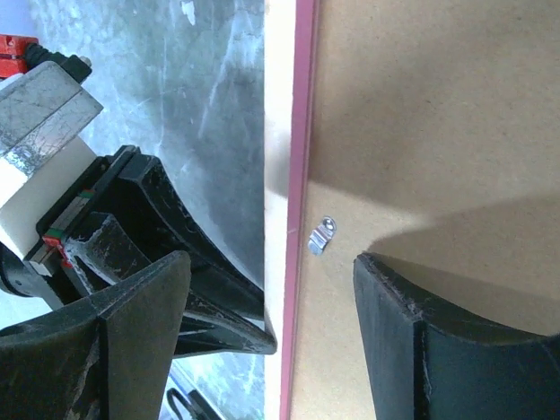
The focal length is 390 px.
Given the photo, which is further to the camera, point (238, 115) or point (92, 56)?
point (92, 56)

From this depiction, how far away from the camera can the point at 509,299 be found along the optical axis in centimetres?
11.1

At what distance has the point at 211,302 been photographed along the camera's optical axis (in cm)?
20.2

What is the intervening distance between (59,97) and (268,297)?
13.3 centimetres

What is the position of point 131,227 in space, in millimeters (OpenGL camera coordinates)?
(-74, -9, -195)

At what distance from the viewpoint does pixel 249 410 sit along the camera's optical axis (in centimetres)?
37.8

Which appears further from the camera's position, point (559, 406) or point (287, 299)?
point (287, 299)

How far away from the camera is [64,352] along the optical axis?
0.07 meters

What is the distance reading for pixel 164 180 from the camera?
0.20 metres

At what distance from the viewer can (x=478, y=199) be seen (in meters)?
0.11

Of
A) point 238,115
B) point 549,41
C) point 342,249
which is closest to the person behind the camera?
point 549,41

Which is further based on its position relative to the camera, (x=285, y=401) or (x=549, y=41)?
(x=285, y=401)

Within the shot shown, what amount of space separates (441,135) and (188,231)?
13.9cm

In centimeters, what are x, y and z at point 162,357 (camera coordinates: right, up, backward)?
(-3.5, -4.4, -11.7)

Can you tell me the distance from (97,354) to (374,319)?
0.241 feet

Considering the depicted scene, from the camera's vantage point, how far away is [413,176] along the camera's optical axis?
121mm

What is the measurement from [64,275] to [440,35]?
177 mm

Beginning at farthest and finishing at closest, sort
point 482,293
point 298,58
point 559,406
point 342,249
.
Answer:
point 342,249, point 298,58, point 482,293, point 559,406

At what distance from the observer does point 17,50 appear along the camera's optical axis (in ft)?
0.47

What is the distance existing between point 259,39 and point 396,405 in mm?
140

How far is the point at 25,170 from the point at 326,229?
0.373 ft

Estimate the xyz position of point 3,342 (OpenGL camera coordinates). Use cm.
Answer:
(-4.4, -2.1, -6.1)

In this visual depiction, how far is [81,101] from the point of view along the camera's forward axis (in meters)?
0.15
